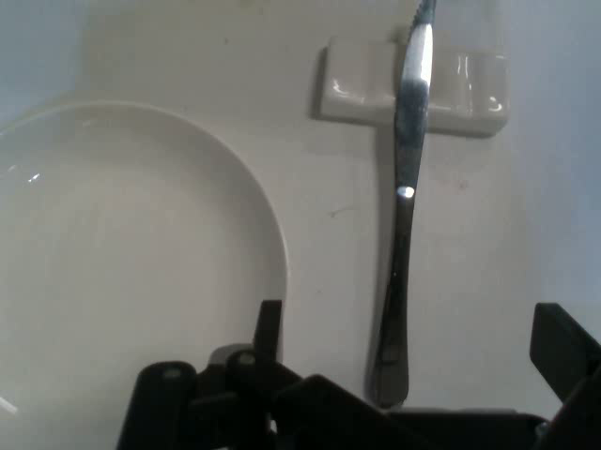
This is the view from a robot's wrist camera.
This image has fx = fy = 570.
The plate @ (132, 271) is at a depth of 11.6 inches.
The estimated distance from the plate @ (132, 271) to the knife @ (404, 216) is 5.8 inches.
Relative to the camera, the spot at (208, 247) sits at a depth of 11.8 inches.
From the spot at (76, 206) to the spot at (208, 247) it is 2.8 inches.
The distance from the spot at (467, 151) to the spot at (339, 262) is 3.9 inches.
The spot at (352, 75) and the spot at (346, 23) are 1.7 inches apart.
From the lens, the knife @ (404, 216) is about 12.2 inches away.
